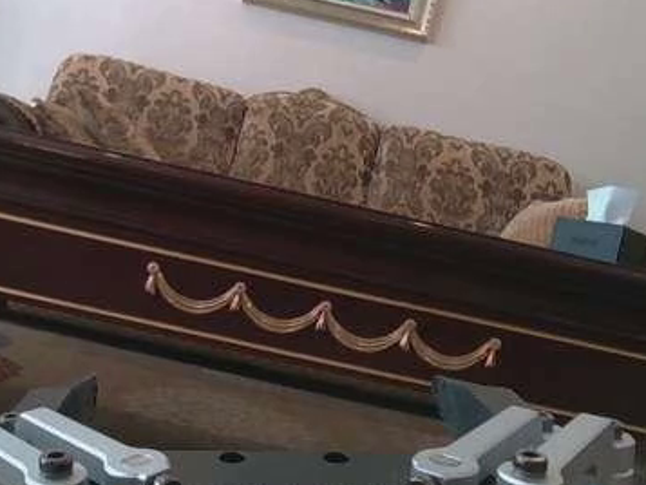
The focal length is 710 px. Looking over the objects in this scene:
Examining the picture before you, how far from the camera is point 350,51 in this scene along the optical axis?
3008 mm

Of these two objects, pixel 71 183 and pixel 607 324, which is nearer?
pixel 71 183

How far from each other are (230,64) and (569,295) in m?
2.294

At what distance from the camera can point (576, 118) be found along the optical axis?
312.2 centimetres

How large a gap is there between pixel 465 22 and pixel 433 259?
241.1 centimetres

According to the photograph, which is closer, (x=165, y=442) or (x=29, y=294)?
(x=29, y=294)

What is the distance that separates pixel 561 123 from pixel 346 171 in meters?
1.022

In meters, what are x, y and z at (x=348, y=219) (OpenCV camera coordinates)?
(0.028, -0.028, 0.856)

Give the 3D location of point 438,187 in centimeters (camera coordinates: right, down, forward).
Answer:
(42.3, -20.8, 271.4)

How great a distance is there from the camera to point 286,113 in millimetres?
2711

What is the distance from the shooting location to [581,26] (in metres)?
3.113

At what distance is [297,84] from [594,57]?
1256 millimetres

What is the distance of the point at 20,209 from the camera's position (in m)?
0.837

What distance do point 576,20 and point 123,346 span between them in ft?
7.609

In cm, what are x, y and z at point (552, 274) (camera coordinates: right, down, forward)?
(27.5, 3.8, 90.1)

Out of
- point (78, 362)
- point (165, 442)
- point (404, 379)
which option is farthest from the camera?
point (78, 362)

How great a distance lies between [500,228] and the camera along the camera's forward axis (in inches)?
105.86

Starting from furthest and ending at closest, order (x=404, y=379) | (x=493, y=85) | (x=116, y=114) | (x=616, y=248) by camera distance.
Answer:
(x=493, y=85) > (x=116, y=114) > (x=616, y=248) > (x=404, y=379)

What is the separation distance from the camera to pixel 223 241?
867mm

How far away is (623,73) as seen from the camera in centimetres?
313.9

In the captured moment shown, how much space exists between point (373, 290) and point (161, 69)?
2.285m

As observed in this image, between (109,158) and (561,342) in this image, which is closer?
(109,158)

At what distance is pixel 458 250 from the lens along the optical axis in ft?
2.896
